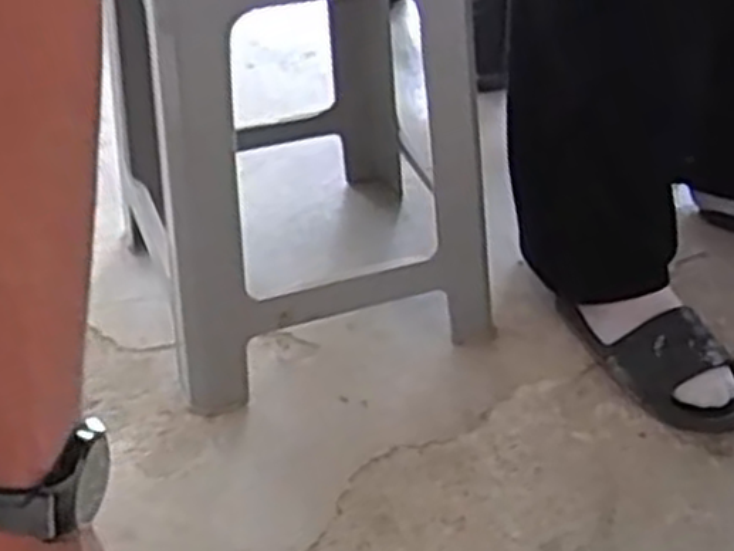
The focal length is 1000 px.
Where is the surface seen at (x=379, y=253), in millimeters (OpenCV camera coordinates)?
(22, -27, 1375)

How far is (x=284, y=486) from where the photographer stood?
1.02 meters

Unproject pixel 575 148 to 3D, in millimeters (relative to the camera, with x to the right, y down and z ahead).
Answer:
(212, -126, 1005)

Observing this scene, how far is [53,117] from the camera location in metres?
0.33

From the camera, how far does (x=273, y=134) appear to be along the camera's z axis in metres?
1.39

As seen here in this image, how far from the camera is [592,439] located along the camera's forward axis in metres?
1.05

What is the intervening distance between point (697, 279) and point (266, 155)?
612mm

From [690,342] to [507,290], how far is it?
0.23 meters

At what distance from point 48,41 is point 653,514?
0.82 metres

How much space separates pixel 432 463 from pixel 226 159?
1.184 feet

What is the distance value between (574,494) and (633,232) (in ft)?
0.91

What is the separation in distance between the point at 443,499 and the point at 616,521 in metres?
0.17

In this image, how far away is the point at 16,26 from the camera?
0.32 meters

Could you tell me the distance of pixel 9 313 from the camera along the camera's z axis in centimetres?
36.3

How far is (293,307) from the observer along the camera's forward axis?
1.06 m

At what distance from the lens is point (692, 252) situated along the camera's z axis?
1403mm

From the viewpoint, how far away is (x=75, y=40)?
0.33 metres

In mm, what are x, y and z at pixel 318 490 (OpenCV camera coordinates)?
(-46, 218, 1005)
